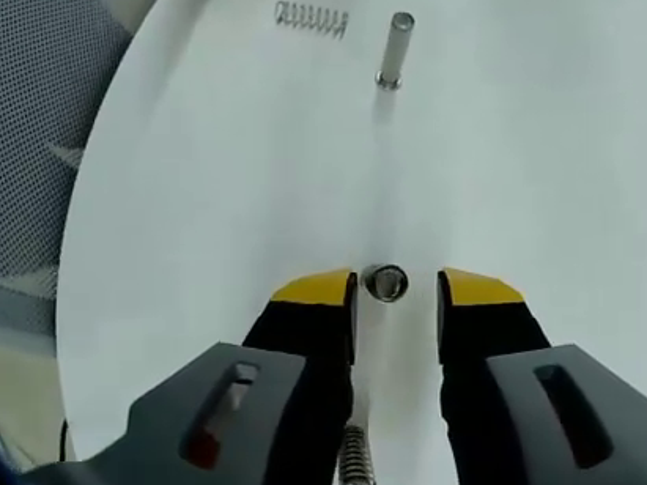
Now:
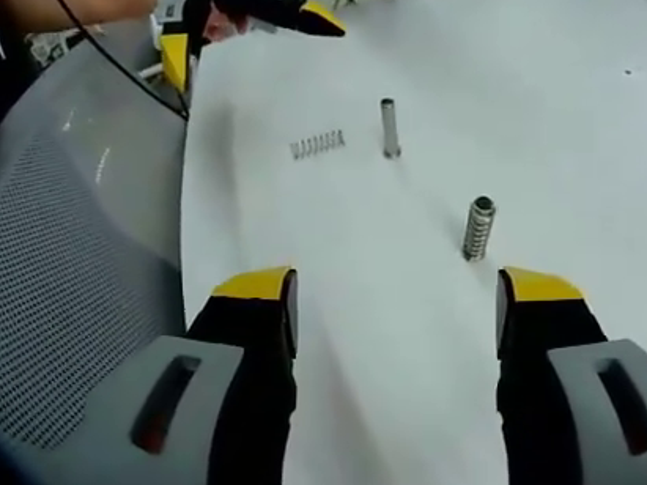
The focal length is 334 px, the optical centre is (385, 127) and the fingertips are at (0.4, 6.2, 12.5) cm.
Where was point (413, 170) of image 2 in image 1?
[397, 116]
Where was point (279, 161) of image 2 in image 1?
[258, 16]
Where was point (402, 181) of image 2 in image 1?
[377, 122]
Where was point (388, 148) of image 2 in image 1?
[384, 74]
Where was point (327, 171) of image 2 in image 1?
[303, 56]
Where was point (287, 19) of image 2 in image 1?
out of view
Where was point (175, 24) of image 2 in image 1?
out of view
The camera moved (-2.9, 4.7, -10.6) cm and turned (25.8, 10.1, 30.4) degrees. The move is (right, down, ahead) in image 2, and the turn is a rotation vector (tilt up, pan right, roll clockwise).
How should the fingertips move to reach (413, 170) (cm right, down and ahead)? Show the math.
Match in image 1: (397, 116)
Lens distortion: small
With the camera's turn undone = (397, 116) rotated by (-25.8, -10.1, -30.4) degrees = (373, 280)
Disparity in y = 280 - 170 = 110 px
Pixels from centre = 280 - 127 = 153 px
Depth = (focal length * move down - pixels from centre * move ahead) / disparity = (334 * 4.7 - 153 * (-10.6)) / 110 = (1569.8 - (-1621.8)) / 110 = 3191.6 / 110 = 29.0 cm
Right of the camera = (x - centre x) * depth / focal length = (413 - 385) * 29.0 / 334 = 2.4 cm
Down from the camera = (y - centre y) * depth / focal length = (170 - 127) * 29.0 / 334 = 3.7 cm
From the fingertips = (right, down, depth) - fingertips = (2.4, 3.7, 29.0) - (0.4, 6.2, 12.5) = (2.0, -2.5, 16.5) cm
Is that point where the fingertips would close? no
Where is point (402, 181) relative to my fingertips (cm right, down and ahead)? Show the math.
Match in image 1: (377, 122)
Lens distortion: small
With the camera's turn undone = (377, 122) rotated by (-25.8, -10.1, -30.4) degrees = (357, 299)
Disparity in y = 299 - 181 = 118 px
Pixels from centre = 299 - 127 = 172 px
Depth = (focal length * move down - pixels from centre * move ahead) / disparity = (334 * 4.7 - 172 * (-10.6)) / 118 = (1569.8 - (-1823.2)) / 118 = 3393 / 118 = 28.8 cm
Right of the camera = (x - centre x) * depth / focal length = (402 - 385) * 28.8 / 334 = 1.5 cm
Down from the camera = (y - centre y) * depth / focal length = (181 - 127) * 28.8 / 334 = 4.7 cm
From the fingertips = (right, down, depth) - fingertips = (1.5, 4.7, 28.8) - (0.4, 6.2, 12.5) = (1.1, -1.5, 16.3) cm
Is that point where the fingertips would close? no
